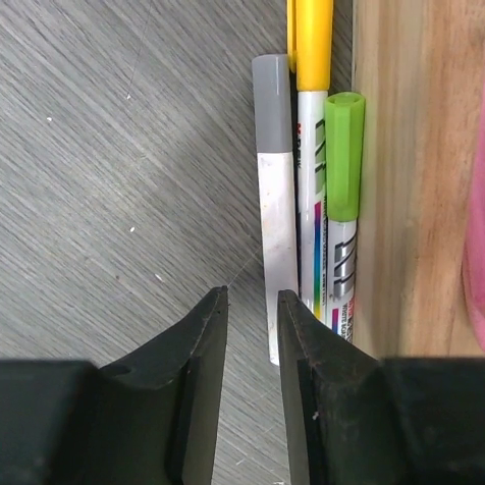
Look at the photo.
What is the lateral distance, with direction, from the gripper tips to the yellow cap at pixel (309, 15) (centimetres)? right by 1.8
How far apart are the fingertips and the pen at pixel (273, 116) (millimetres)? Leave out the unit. 64
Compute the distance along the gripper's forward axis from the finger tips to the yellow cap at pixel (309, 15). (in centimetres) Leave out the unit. 5.1
